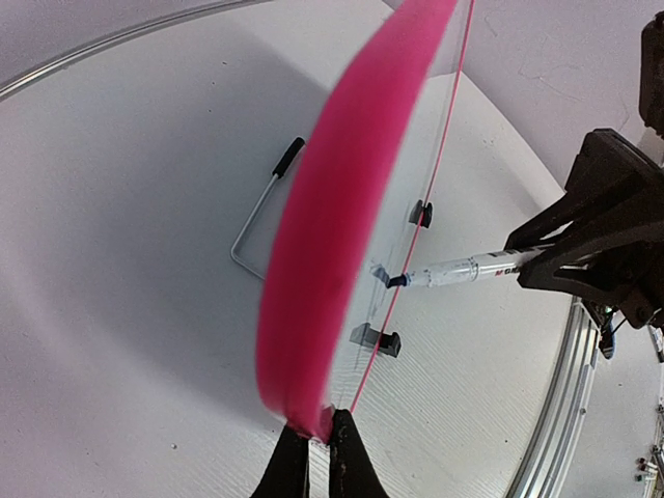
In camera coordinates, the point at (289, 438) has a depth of 75 mm.
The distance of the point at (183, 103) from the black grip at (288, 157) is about 128 mm.
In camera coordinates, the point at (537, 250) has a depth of 134 mm.
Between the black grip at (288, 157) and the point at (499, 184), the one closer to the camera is the black grip at (288, 157).
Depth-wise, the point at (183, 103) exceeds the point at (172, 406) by 105 mm.
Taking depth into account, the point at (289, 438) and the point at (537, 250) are 124 mm apart.
